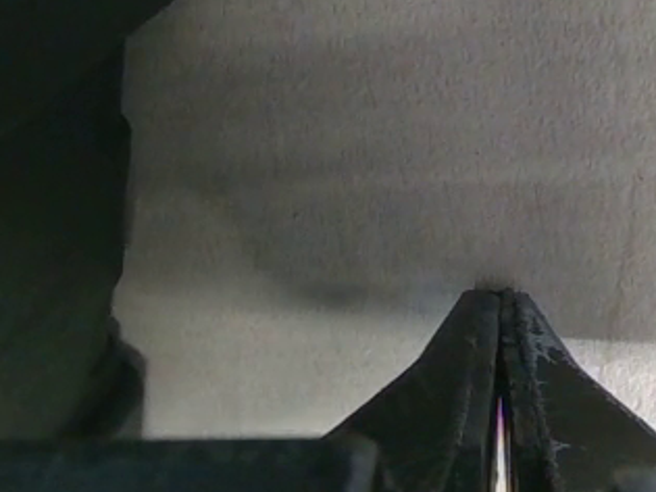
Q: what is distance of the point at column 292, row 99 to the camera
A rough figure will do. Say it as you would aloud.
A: fourteen centimetres
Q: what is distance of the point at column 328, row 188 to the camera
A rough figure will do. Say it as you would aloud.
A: fifteen centimetres
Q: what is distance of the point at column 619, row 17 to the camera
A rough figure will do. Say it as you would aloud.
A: eleven centimetres
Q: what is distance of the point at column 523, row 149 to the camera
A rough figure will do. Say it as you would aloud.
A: thirteen centimetres
